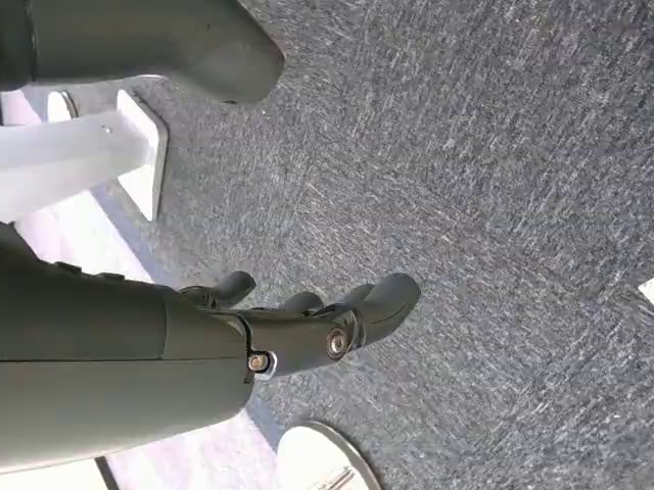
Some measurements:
Q: At what distance from the camera does the dark carpet @ (x=495, y=154) appear?
A: 24.2 inches
